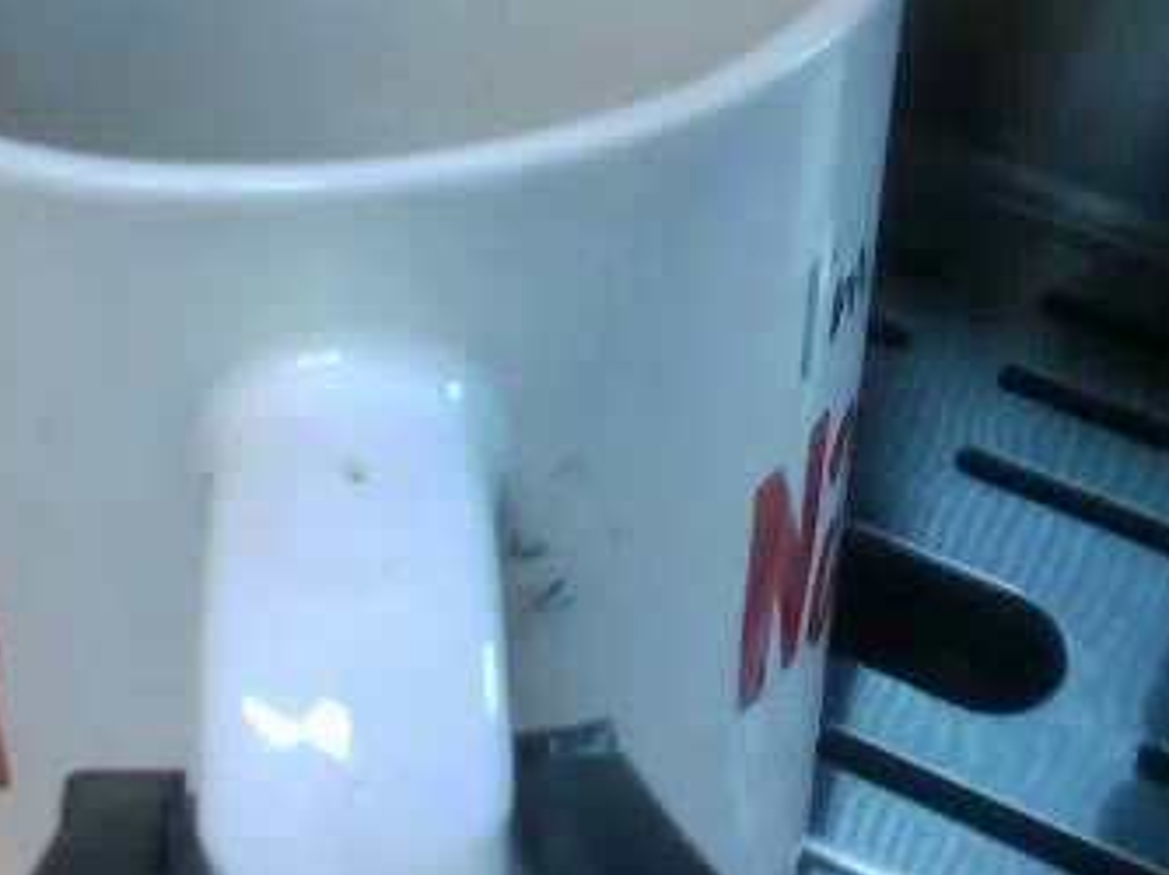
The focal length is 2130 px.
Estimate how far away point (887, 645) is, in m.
0.262
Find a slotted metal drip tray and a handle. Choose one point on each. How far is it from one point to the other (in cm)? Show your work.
Slotted metal drip tray: at (1139, 565), depth ≈ 26.4 cm
Handle: at (351, 666), depth ≈ 10.7 cm
Offset across the image ≈ 9.8 cm
Depth offset = 26.4 - 10.7 = 15.7 cm
Distance = √(offset across the image² + depth offset²) = √(9.8² + 15.7²) = 18.5 cm
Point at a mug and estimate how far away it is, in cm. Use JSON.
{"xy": [330, 75], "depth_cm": 19.5}
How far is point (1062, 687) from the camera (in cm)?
25.4
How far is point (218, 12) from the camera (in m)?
0.190
